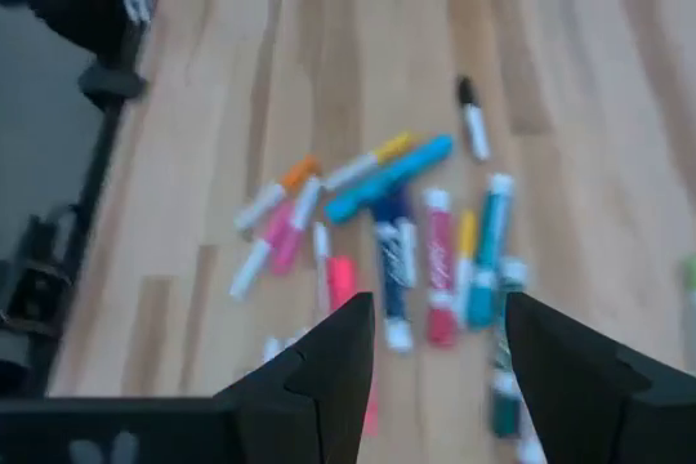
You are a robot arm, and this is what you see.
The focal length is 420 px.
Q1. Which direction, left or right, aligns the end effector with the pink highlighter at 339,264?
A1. left

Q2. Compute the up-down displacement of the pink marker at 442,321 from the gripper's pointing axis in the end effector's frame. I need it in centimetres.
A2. down 10.3

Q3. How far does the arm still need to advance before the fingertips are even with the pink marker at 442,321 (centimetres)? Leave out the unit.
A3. 15.6

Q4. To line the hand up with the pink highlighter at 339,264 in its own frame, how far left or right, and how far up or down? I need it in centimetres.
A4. left 5.6, down 7.6

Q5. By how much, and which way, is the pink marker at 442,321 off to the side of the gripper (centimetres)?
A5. right 1.9

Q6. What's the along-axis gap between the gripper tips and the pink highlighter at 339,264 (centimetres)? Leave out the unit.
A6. 19.1

